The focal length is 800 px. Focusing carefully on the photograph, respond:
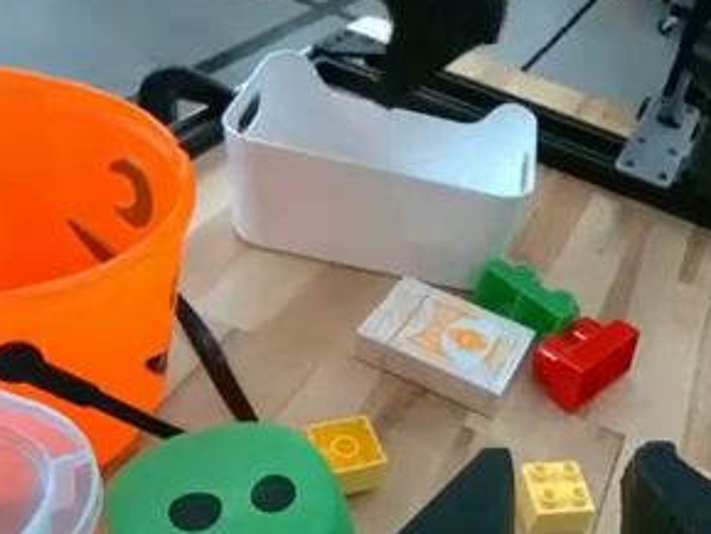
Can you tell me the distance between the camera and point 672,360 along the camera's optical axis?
504 mm

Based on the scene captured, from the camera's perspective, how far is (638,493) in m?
0.087

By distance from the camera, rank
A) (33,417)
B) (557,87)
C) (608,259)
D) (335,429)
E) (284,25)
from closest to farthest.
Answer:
(33,417) → (335,429) → (608,259) → (557,87) → (284,25)

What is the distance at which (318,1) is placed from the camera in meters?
3.432

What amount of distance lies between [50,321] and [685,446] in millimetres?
343

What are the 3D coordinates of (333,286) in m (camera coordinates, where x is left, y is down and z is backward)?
(0.012, 0.013, -0.523)

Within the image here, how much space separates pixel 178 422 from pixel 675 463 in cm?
35.8

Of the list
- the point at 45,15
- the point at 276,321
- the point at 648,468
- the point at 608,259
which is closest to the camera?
the point at 648,468

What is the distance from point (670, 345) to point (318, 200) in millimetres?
253

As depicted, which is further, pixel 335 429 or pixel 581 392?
pixel 581 392

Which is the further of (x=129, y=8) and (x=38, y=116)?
(x=129, y=8)

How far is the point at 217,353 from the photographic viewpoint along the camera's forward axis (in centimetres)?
46.0

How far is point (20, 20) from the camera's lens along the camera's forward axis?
2.876m

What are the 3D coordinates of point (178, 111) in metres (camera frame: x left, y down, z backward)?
(0.133, -0.118, -0.661)

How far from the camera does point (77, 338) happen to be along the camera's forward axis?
1.005 feet

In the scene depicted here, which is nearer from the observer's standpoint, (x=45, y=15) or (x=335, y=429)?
(x=335, y=429)

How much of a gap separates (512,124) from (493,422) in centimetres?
23.5

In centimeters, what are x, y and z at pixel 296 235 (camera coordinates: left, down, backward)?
(3.6, -2.0, -53.9)

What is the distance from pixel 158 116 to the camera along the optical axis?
0.651m

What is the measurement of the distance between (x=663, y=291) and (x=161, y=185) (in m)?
0.367

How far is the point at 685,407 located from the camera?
0.467 m

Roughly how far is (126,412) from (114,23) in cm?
288.2

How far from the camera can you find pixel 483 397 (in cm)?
44.2
